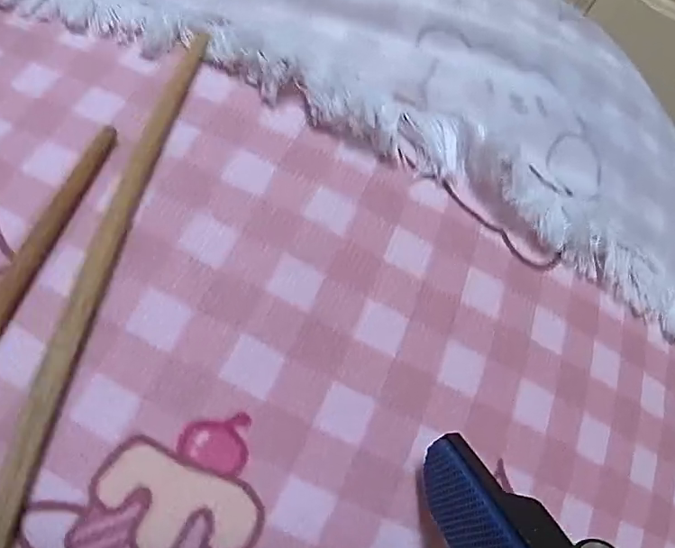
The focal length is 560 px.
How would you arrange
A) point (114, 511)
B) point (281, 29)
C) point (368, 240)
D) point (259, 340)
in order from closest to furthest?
1. point (114, 511)
2. point (259, 340)
3. point (368, 240)
4. point (281, 29)

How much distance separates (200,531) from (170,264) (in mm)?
63

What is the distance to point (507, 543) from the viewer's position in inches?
3.24

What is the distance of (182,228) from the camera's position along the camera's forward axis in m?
0.135

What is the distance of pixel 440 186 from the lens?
0.551 ft

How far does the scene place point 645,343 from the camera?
168 millimetres

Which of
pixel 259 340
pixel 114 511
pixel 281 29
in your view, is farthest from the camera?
pixel 281 29

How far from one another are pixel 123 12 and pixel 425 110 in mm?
104

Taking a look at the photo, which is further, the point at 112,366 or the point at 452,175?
the point at 452,175

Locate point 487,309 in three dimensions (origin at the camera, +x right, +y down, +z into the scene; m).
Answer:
(0.042, 0.010, 0.153)

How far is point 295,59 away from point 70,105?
0.071m

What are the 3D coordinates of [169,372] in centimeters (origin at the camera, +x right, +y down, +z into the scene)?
(-3.7, 2.2, 11.8)

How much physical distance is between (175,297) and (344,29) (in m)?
0.120

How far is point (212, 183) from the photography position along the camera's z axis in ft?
0.472

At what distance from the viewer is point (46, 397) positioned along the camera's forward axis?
10.6 cm

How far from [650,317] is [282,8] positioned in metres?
0.168

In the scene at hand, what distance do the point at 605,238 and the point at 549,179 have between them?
27 millimetres

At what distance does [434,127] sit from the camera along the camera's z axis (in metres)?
0.169

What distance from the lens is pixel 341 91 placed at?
0.166 m

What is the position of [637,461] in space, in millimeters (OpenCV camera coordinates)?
(96, 55, 147)

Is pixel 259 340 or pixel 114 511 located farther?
pixel 259 340

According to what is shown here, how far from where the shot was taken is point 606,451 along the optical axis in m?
0.145

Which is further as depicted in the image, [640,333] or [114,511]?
[640,333]
